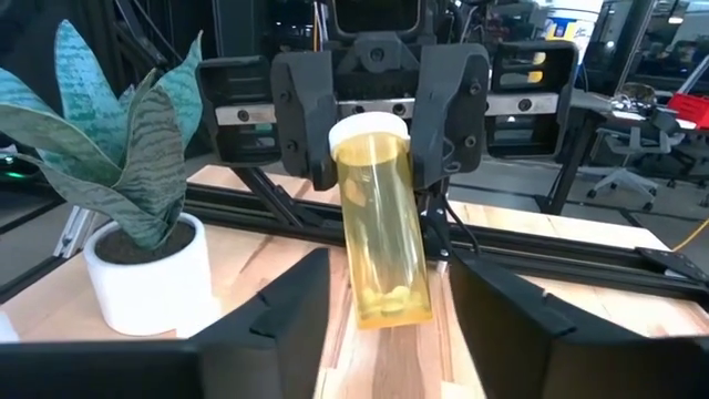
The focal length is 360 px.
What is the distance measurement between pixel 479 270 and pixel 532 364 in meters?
0.03

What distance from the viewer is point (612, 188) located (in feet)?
10.13

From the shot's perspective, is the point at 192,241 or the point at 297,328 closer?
the point at 297,328

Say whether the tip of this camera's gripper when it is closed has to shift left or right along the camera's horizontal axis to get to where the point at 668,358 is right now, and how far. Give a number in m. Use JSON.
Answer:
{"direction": "right", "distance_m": 0.023}

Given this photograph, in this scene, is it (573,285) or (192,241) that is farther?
(573,285)

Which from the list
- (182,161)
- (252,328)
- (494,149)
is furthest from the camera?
(182,161)

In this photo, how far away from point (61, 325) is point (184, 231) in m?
0.13

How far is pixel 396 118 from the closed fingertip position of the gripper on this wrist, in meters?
0.04

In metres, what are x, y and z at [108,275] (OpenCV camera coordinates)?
(-0.202, 0.061, 0.283)

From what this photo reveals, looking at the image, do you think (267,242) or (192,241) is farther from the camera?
(267,242)

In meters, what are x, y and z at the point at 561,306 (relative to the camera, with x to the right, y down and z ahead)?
(0.038, 0.020, 0.068)

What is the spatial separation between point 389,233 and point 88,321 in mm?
346

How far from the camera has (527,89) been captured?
0.593 feet

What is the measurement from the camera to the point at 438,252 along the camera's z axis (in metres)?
0.44

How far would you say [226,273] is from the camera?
15.62 inches

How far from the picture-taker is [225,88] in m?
0.19

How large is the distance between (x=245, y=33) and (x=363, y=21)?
2723 millimetres

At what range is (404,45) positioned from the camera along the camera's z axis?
18.0cm

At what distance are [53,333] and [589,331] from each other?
0.40 metres

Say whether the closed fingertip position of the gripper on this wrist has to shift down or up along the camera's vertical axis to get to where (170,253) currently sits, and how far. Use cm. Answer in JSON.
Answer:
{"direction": "down", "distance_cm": 2.9}

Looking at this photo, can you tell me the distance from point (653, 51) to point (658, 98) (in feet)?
3.33

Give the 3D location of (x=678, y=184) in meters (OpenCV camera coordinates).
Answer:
(2.890, -0.136, 3.234)

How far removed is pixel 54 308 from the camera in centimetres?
32.9

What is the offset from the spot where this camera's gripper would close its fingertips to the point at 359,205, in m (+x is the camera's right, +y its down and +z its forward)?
(-0.011, -0.017, 0.001)

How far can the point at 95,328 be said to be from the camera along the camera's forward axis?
0.31 m

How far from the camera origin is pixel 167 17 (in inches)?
82.10

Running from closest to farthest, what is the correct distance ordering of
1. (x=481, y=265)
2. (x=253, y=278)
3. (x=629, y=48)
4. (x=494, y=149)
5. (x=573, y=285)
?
(x=481, y=265), (x=494, y=149), (x=253, y=278), (x=573, y=285), (x=629, y=48)
